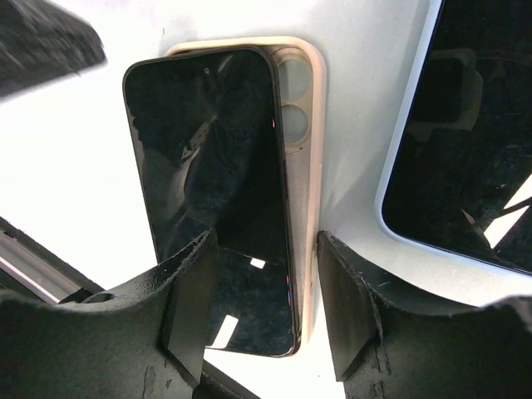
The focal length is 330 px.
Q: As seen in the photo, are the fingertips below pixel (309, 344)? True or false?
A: False.
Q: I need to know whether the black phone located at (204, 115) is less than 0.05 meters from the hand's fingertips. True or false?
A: False.
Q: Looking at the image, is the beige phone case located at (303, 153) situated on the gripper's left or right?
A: right
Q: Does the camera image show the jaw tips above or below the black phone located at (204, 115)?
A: Below.
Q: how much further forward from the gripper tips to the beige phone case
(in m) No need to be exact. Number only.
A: 0.02
